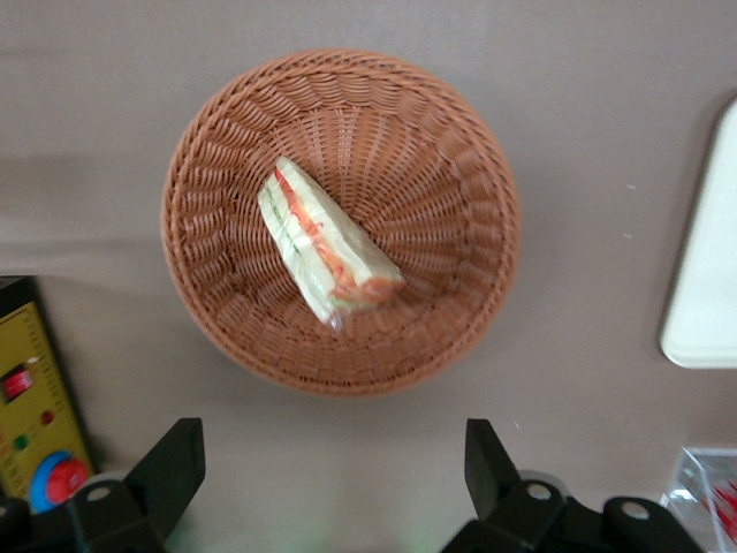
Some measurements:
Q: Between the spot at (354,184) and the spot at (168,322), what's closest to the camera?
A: The spot at (354,184)
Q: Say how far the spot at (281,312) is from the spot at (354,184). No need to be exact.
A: 0.14 m
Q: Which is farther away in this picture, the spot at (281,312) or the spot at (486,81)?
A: The spot at (281,312)
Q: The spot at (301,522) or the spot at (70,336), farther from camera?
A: The spot at (301,522)
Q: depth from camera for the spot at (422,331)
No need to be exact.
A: 0.43 m
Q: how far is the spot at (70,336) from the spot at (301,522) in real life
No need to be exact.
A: 0.35 m
